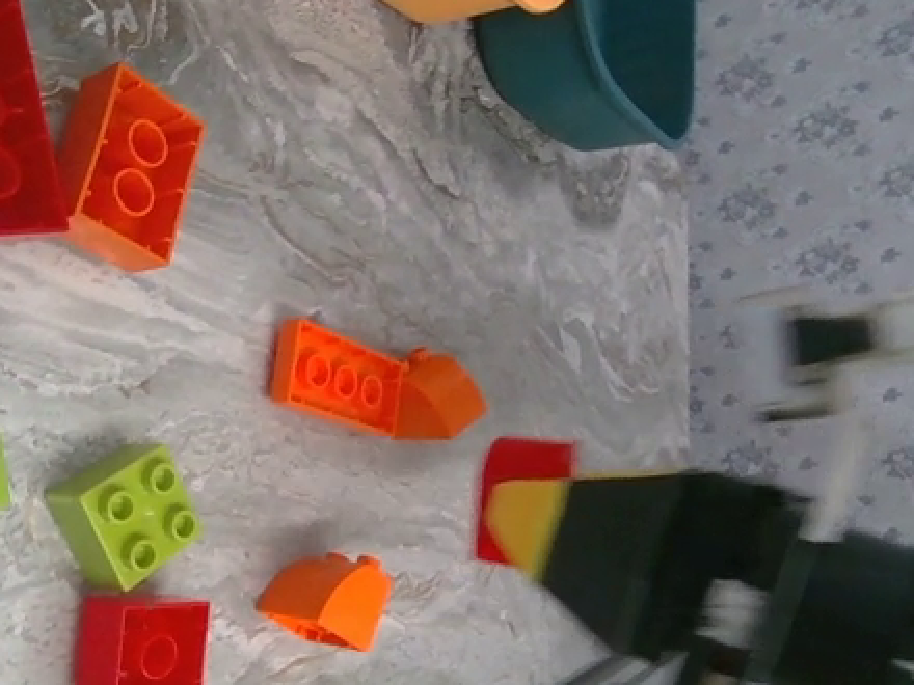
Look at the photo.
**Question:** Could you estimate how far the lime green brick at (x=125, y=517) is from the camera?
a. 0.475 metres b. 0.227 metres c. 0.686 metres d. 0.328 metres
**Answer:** b

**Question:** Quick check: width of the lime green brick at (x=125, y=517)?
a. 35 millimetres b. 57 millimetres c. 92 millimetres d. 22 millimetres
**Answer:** a

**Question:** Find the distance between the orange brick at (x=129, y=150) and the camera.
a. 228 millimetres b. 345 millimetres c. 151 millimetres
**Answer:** a

